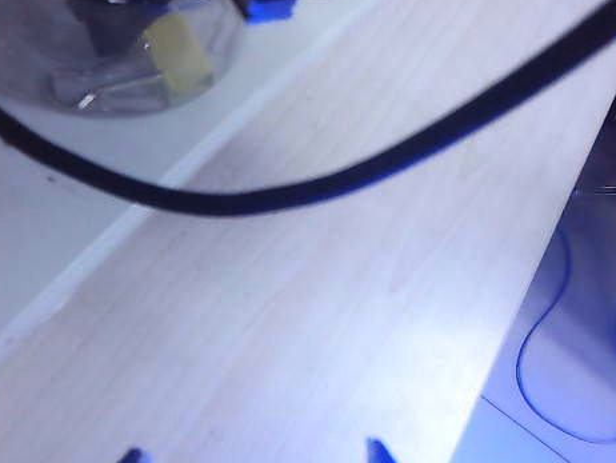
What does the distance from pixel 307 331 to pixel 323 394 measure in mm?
26

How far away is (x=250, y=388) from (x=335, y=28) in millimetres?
144

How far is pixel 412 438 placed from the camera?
25.0cm

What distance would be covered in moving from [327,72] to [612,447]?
1077 millimetres

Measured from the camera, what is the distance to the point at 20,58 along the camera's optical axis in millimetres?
184

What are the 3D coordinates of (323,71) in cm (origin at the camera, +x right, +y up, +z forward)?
(0.8, 8.0, 30.1)

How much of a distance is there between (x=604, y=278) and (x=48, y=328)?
123.6 centimetres

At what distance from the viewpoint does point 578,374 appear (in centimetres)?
113.5

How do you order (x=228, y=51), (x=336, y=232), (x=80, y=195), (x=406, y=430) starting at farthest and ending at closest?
(x=336, y=232)
(x=406, y=430)
(x=228, y=51)
(x=80, y=195)

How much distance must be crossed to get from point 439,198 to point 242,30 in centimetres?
13.0

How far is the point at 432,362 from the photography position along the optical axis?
0.265 meters

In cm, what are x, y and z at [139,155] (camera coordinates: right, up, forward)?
(-5.3, 2.4, 19.2)

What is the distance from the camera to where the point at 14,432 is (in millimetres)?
207

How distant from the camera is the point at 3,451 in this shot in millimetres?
204

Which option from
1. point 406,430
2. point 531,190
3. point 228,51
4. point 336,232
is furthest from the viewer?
point 531,190

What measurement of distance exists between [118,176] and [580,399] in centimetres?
113.3

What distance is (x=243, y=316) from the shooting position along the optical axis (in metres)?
0.245

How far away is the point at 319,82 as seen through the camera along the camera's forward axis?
0.298 metres

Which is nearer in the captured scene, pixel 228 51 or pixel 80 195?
pixel 80 195

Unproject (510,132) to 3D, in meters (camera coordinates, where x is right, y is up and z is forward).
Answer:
(0.110, 0.054, 0.326)

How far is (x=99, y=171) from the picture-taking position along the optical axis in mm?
186

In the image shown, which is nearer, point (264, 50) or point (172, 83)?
point (172, 83)
